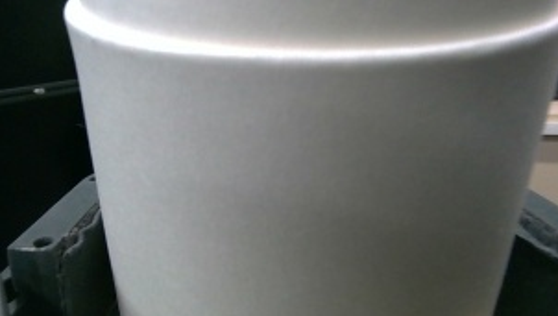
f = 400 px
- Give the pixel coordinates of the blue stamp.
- I can't tell, because I don't see any blue stamp.
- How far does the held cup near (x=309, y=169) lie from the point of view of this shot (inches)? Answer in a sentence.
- Its depth is about 1.8 inches.
